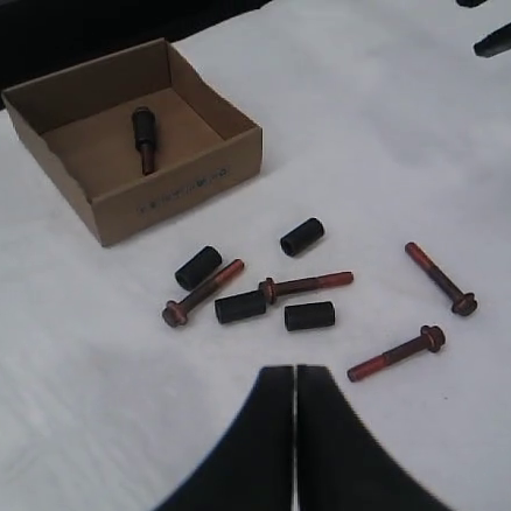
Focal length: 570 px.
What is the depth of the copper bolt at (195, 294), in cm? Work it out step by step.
True size ≈ 6.3 cm
Edges: (166, 322), (227, 265)
Size in the image = √((227 − 166)² + (322 − 265)²) = 83 px
Distance from the camera = focal length × true size ÷ size in the image = 570 × 6.3 ÷ 83 = 43.3 cm
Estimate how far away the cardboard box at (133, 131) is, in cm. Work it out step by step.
True size ≈ 15.5 cm
Edges: (47, 172), (217, 93)
Size in the image = √((217 − 47)² + (172 − 93)²) = 187 px
Distance from the camera = focal length × true size ÷ size in the image = 570 × 15.5 ÷ 187 = 47.2 cm
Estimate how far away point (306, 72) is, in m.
0.595
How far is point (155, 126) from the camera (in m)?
0.526
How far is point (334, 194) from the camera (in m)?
0.494
